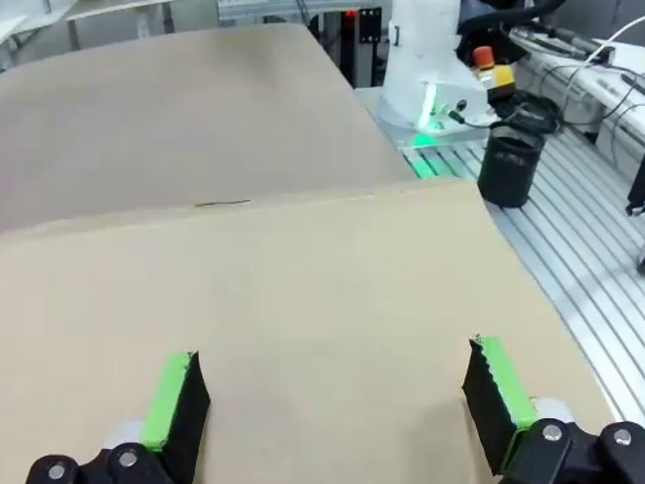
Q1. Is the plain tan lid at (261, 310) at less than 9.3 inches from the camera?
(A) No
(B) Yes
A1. B

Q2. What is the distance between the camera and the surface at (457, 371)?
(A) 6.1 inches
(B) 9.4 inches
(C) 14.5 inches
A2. A

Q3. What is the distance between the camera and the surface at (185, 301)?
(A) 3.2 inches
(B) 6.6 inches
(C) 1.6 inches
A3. B

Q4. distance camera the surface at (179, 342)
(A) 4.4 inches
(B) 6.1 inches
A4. B

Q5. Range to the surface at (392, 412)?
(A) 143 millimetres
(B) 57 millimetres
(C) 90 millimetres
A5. A

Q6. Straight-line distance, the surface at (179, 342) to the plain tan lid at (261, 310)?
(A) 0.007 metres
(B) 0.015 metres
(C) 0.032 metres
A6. C

